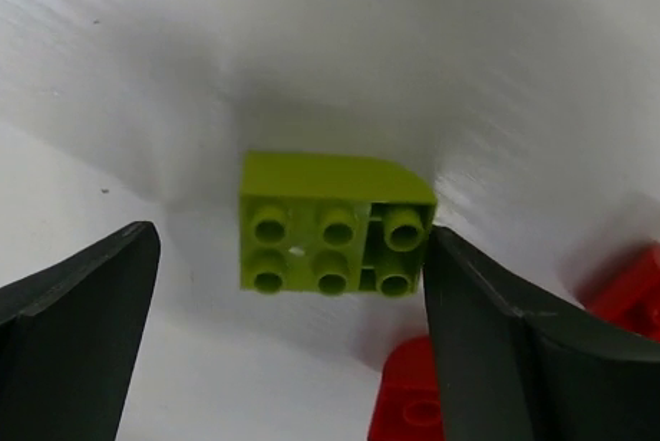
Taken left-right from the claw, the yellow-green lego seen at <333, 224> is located 14 millimeters to the right.
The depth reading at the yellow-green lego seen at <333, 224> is 137 millimeters.
